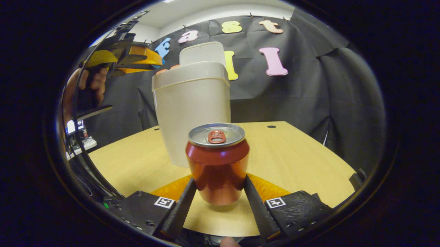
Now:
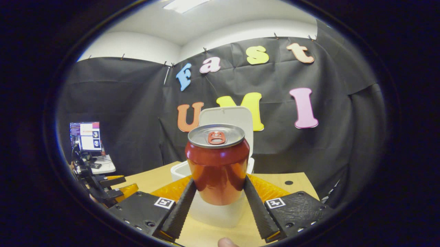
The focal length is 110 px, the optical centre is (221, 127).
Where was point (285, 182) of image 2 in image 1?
[268, 126]
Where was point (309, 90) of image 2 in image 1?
[277, 49]
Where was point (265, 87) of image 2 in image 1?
[237, 47]
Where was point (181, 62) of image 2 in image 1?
[160, 39]
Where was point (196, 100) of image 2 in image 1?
[174, 64]
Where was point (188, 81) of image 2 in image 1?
[167, 50]
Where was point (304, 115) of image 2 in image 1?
[274, 66]
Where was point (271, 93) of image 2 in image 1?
[243, 51]
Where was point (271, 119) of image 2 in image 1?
[244, 69]
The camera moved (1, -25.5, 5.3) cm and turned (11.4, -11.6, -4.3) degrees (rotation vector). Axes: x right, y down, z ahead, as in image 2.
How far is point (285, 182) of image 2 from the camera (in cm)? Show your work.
Same point in image 1: (268, 126)
Lens distortion: too large to triangulate
Depth by eye ≈ 51.6 cm
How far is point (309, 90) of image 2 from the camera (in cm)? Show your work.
Same point in image 1: (277, 49)
Lens distortion: too large to triangulate
Depth by eye ≈ 51.5 cm
